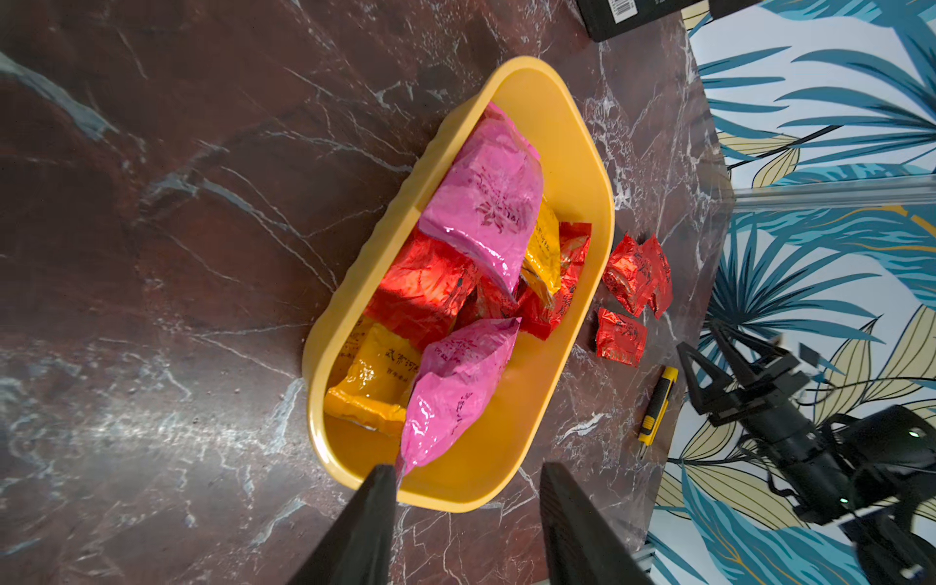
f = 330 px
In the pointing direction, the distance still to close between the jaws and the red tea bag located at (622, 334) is 272 millimeters.
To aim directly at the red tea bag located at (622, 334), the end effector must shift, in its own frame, down.
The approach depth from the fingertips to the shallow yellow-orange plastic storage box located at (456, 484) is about 71 millimeters.
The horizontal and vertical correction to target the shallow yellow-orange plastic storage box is 6 millimeters left and 107 millimeters down.
